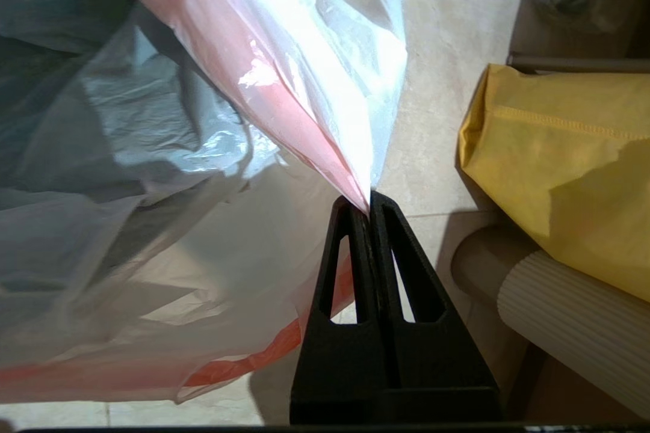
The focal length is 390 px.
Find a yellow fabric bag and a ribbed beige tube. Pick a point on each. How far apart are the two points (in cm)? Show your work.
Yellow fabric bag: pixel (598, 168), depth ≈ 43.9 cm
Ribbed beige tube: pixel (598, 331), depth ≈ 46.7 cm
Offset across the image ≈ 19.6 cm
Depth offset = 46.7 - 43.9 = 2.8 cm
Straight-line distance = sqrt(offset across the image^2 + depth offset^2) = sqrt(19.6^2 + 2.8^2) = 19.8 cm
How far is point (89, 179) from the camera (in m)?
0.31
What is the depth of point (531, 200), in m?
0.51
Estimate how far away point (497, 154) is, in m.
0.52
